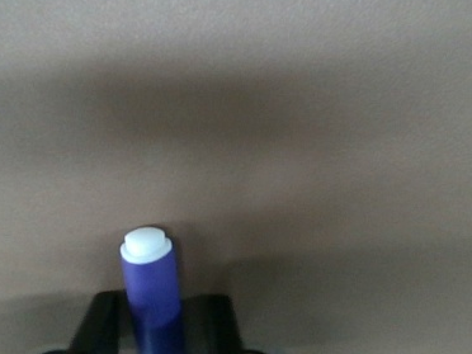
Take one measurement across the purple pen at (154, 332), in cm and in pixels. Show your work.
Physical size ≈ 1.4 cm
Edges: (135, 335), (181, 329)
Size in the image = √((181 − 135)² + (335 − 329)²) = 46 px
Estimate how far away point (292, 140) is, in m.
0.132
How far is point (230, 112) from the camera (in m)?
0.130
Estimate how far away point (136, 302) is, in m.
0.138
